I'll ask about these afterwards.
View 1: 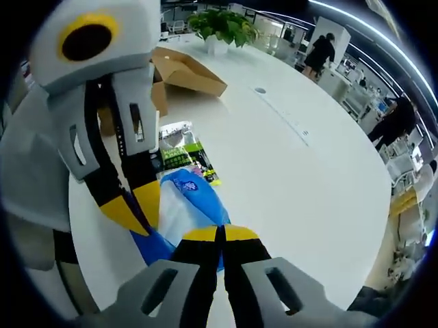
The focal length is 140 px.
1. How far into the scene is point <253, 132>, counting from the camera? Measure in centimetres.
roughly 31.3 centimetres
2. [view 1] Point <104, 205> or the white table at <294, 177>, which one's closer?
point <104, 205>
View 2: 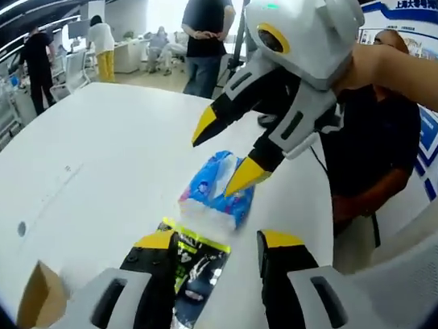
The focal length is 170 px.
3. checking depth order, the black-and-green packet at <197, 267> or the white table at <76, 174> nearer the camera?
the black-and-green packet
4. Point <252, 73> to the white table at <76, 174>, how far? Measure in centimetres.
roughly 40.2 centimetres
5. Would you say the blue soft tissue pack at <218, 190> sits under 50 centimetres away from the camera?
yes
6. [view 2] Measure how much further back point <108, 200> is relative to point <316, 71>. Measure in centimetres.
roughly 17.8 centimetres
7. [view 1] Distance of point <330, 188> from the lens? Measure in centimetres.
roughly 25.5 centimetres
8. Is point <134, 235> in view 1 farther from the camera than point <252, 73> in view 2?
no
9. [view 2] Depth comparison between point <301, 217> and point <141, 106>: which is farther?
point <141, 106>
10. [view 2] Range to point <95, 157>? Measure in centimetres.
roughly 33.2 centimetres
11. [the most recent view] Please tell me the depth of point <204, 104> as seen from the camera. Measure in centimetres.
roughly 55.4 centimetres
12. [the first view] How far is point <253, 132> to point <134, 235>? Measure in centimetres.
roughly 29.3 centimetres
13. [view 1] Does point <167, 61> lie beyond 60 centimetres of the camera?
no
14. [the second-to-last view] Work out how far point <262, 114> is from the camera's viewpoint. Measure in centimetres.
roughly 35.7 centimetres
